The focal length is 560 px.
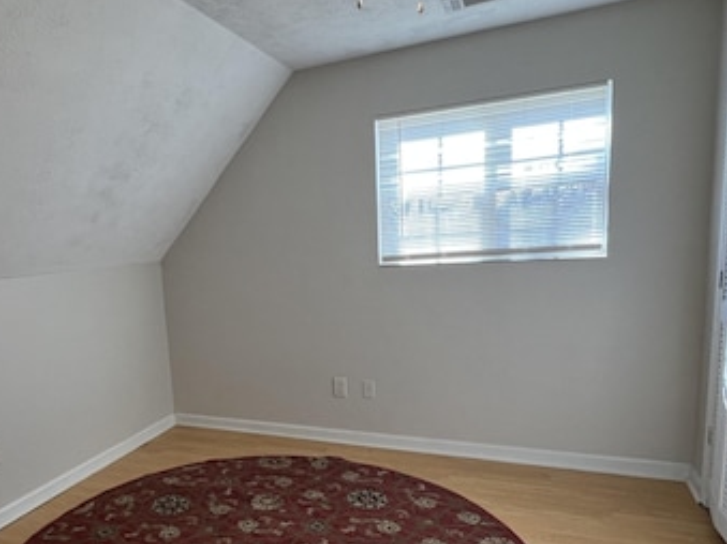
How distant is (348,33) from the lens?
10.2 ft

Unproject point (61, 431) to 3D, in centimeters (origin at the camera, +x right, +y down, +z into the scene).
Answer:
(-177, 93, 294)

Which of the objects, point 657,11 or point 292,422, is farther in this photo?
point 292,422

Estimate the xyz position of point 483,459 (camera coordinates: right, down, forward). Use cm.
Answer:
(68, 114, 350)

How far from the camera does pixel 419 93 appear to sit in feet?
11.4

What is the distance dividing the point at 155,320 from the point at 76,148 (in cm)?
172

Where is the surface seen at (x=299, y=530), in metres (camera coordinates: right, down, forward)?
(-0.31, 1.23, 2.56)

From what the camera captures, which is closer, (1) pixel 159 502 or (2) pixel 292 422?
(1) pixel 159 502

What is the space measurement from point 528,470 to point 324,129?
2341 millimetres

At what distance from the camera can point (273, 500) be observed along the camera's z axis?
2.84m

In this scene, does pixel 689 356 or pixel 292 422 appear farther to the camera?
pixel 292 422

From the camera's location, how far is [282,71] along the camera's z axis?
11.6 feet

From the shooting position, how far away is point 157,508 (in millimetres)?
2688

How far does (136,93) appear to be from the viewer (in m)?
2.57

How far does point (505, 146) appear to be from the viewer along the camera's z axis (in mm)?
3407

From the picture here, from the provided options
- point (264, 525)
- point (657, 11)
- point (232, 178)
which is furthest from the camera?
point (232, 178)

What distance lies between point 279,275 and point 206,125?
42.4 inches

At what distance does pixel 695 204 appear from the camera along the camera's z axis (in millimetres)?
3179

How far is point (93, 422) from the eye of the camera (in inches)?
126

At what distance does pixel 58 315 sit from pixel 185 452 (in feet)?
4.05

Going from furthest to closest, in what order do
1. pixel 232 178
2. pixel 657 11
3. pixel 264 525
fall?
pixel 232 178 → pixel 657 11 → pixel 264 525

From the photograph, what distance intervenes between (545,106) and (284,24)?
4.75 ft

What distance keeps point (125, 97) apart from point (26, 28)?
0.67 meters
